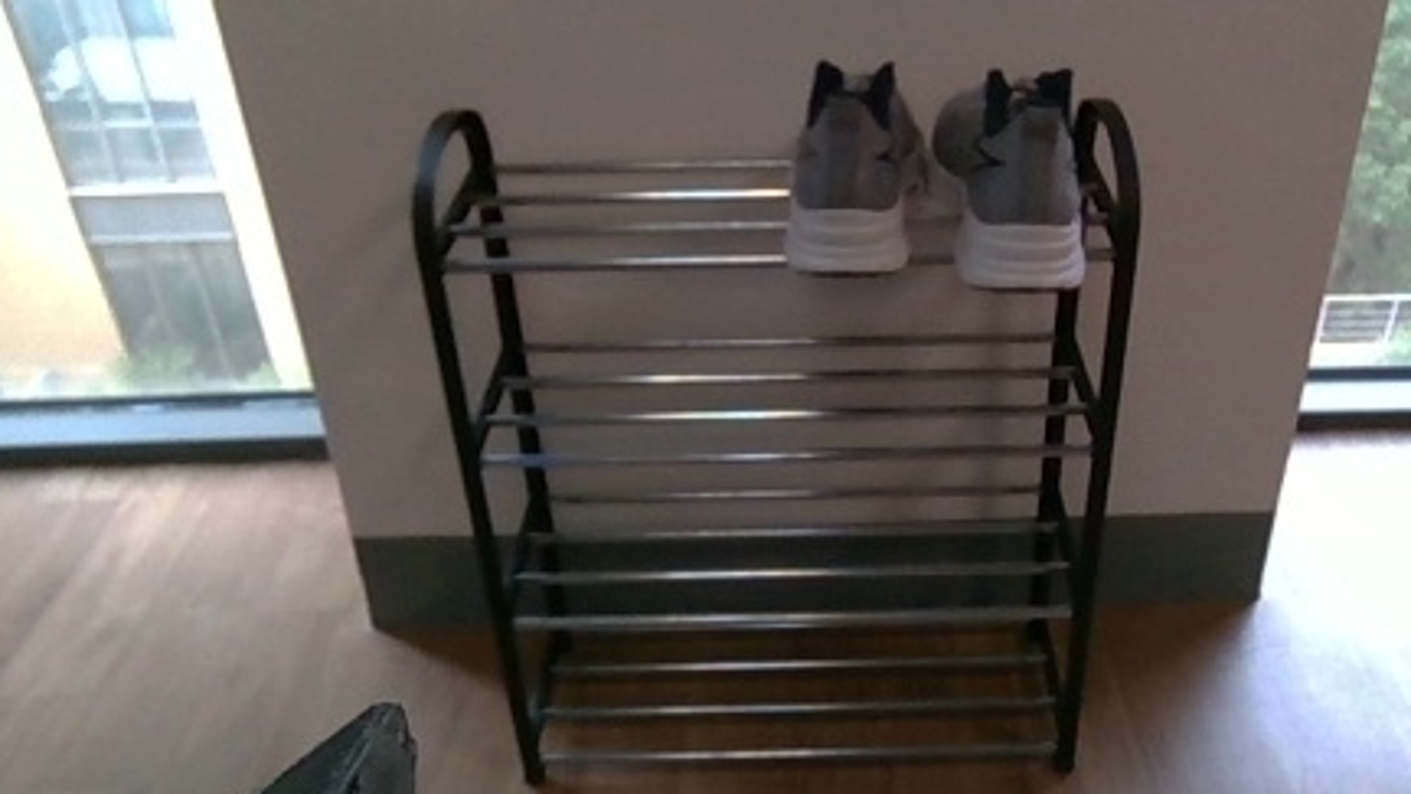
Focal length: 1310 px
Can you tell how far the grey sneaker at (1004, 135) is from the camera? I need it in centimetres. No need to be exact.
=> 84
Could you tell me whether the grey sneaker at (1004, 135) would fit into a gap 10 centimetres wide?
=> yes
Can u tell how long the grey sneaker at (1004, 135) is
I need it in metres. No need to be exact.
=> 0.14
